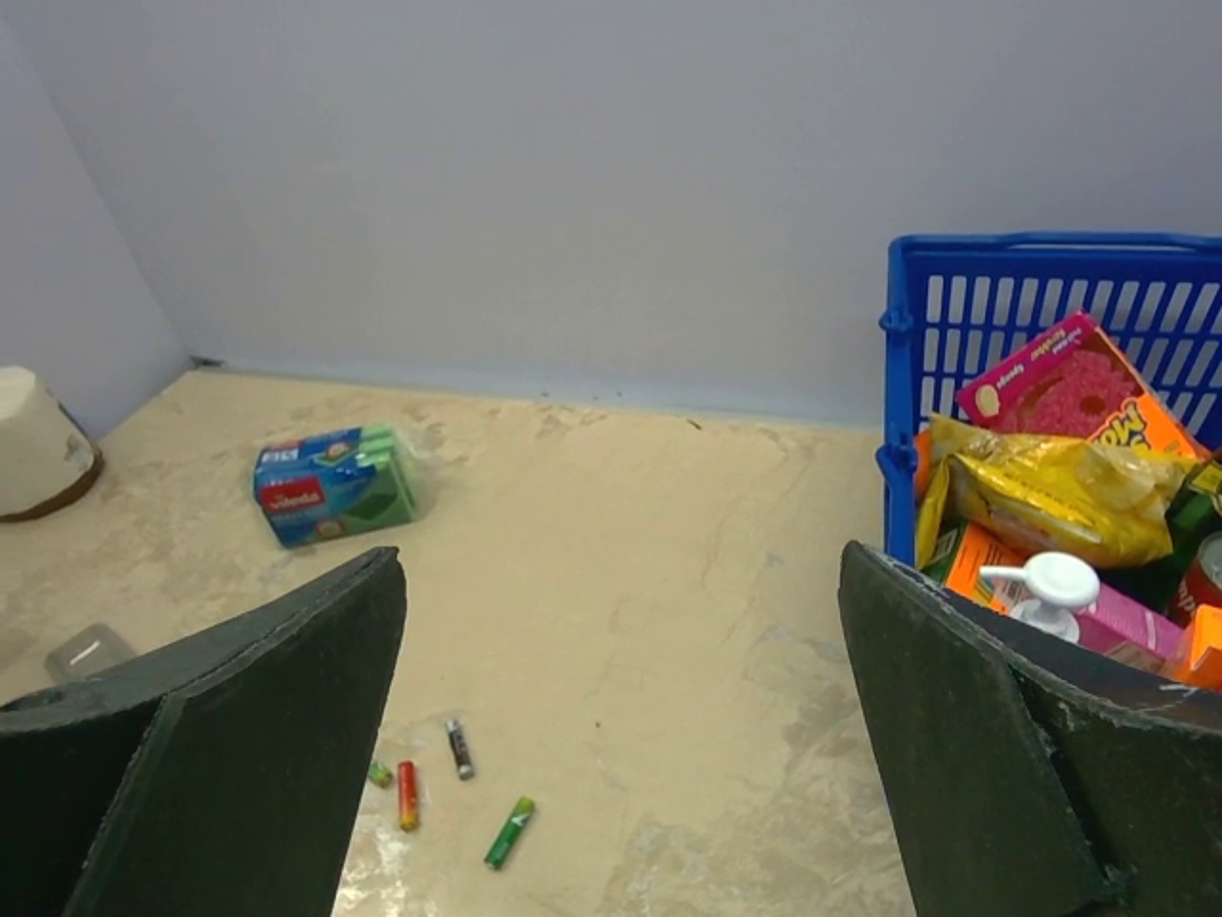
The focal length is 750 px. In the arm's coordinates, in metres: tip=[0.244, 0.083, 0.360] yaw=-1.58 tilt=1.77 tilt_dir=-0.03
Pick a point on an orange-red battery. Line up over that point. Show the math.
Orange-red battery: at (409, 807)
Where the gripper would land: below the image
Gap right in the image ≈ -0.177 m
Gap up in the image ≈ 0.130 m
Image right, in the arm's axes = (cos(yaw), sin(yaw)) = (cos(-1.58), sin(-1.58)) = (-0.009, -1.000)
Image up, in the arm's axes = (-sin(yaw), cos(yaw)) = (1.000, -0.009)
Move = gap right × image right + gap up × image up = -0.177 × (-0.009, -1.000) + 0.130 × (1.000, -0.009) = (0.132, 0.176) m
New position = tip + move = (0.244, 0.083) + (0.132, 0.176) = (0.376, 0.259) m
Distance to move = √(0.132² + 0.176²) = 0.220 m
Lined up to begin with (within 0.02 m)? 0.220 ≥ 0.02, so no
